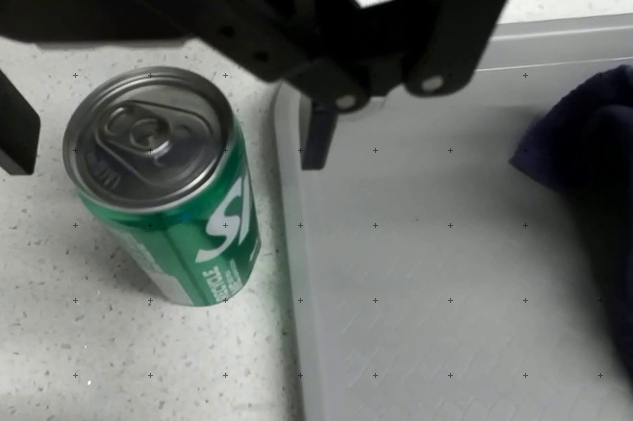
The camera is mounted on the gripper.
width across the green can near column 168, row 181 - 49 mm.
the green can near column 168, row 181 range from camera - 144 mm.
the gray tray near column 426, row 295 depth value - 228 mm.
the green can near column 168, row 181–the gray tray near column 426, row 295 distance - 143 mm.
